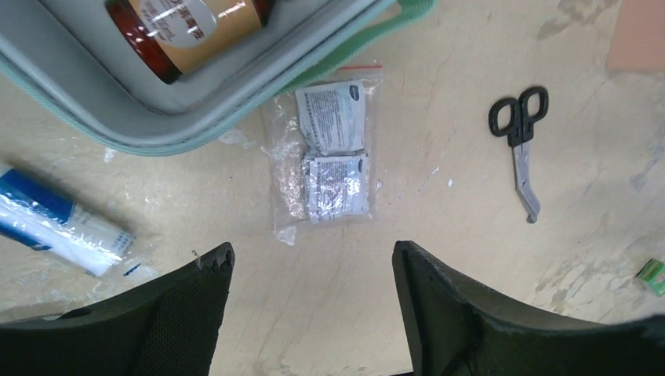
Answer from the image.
L/R offset to the scissors from the tips (mm)? 172 millimetres right
Can you tell me the distance from the gripper's fingers to the brown bottle (mm)? About 119 millimetres
how much further forward from the gripper tips to the scissors
Give it in mm. About 163 millimetres
